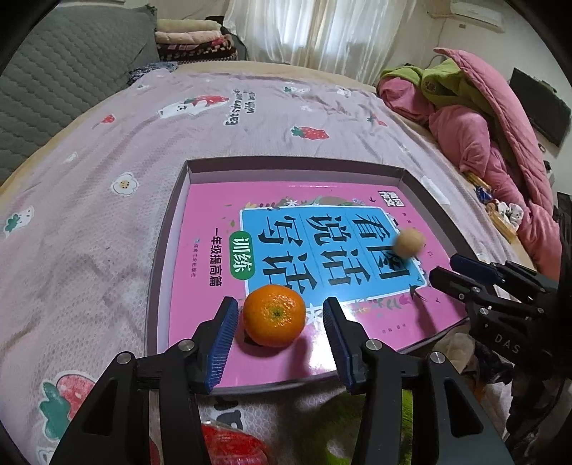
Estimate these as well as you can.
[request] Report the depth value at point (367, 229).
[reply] Estimated at 8.7 inches.
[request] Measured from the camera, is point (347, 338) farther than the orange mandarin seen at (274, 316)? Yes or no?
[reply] no
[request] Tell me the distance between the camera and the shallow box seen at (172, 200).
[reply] Looks like 7.0 inches.
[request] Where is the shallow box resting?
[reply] It is on the bed, on top of the patterned sheet.
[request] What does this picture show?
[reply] A black gripper reaches over a bed where a shallow box with a pink and blue printed inside holds a round orange fruit and a small beige object.
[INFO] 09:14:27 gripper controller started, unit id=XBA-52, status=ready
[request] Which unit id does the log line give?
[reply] XBA-52
